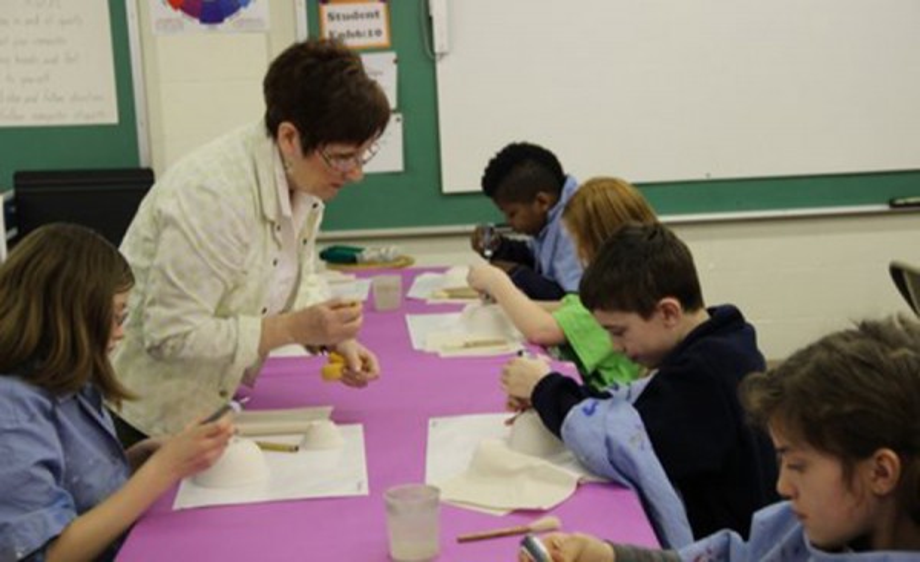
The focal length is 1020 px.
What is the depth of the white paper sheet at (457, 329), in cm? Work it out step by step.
Endpoints: (409, 337), (519, 332)
Actual span ≈ 29.9 cm
Span in pixels = √((519 - 409)² + (337 - 332)²) = 110 px
Depth = focal length × actual span / span in pixels = 1020 × 29.9 / 110 = 277.3 cm
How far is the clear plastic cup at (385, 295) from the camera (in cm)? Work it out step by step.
Endpoints: (387, 274), (387, 311)
Actual span ≈ 11.6 cm
Span in pixels = 311 - 274 = 37 px
Depth = focal length × actual span / span in pixels = 1020 × 11.6 / 37 = 319.8 cm
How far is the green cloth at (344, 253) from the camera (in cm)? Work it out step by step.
Endpoints: (319, 252), (361, 254)
Actual span ≈ 16.9 cm
Span in pixels = √((361 - 319)² + (254 - 252)²) = 42 px
Depth = focal length × actual span / span in pixels = 1020 × 16.9 / 42 = 410.4 cm
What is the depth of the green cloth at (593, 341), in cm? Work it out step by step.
Endpoints: (560, 301), (631, 381)
Actual span ≈ 26.6 cm
Span in pixels = √((631 - 560)² + (381 - 301)²) = 107 px
Depth = focal length × actual span / span in pixels = 1020 × 26.6 / 107 = 253.6 cm
